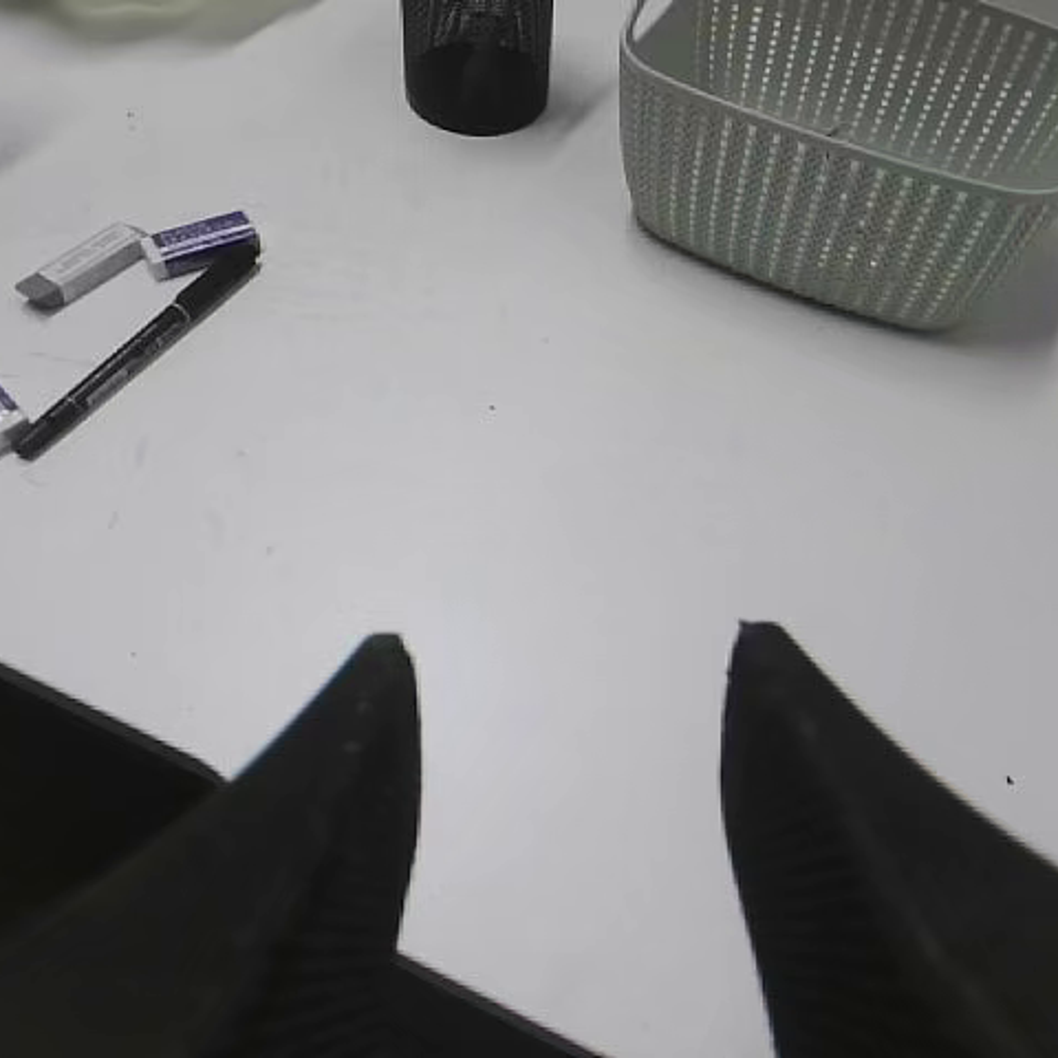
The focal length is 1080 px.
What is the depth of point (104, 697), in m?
0.355
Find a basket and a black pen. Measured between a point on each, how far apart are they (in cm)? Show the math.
Basket: at (865, 155), depth ≈ 42.3 cm
Black pen: at (234, 265), depth ≈ 47.4 cm
Difference in the image plane ≈ 26.4 cm
Depth difference = 47.4 − 42.3 = 5.1 cm
Total distance = √(difference in the image plane² + depth difference²) = √(26.4² + 5.1²) = 26.9 cm
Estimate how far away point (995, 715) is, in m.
0.372
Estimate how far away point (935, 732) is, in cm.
36.6
